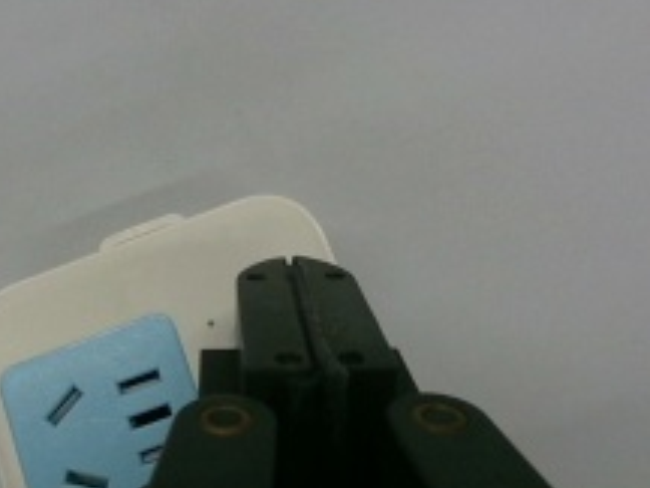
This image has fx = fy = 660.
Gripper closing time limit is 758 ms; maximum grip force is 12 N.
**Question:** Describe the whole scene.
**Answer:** A black gripper with its jaws closed reaches in from the bottom of the view. Beside and partly behind it is a white object with rounded corners and a light blue panel with dark slots, like a power socket. The rest of the view is a plain, pale grey surface.

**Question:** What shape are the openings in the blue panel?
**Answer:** They are narrow rectangular slots.

**Question:** Is the gap between the camera and the white power strip @ column 97, row 344 smaller than 20 centimetres?
**Answer:** Yes.

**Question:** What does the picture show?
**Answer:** It shows a closed black gripper over a white socket unit with a blue panel, on a plain grey surface.

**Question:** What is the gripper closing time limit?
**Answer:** The gripper closing time limit is 758 ms.

